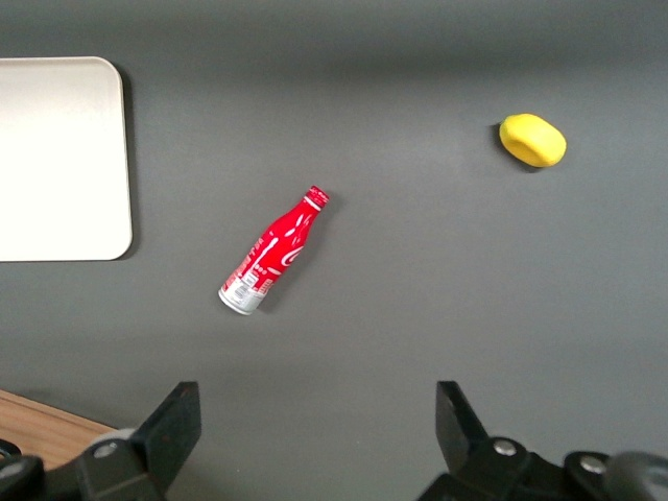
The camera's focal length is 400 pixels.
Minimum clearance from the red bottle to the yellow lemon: 23 centimeters
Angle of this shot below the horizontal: 85°
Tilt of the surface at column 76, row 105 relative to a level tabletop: 2°
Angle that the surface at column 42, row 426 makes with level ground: 43°
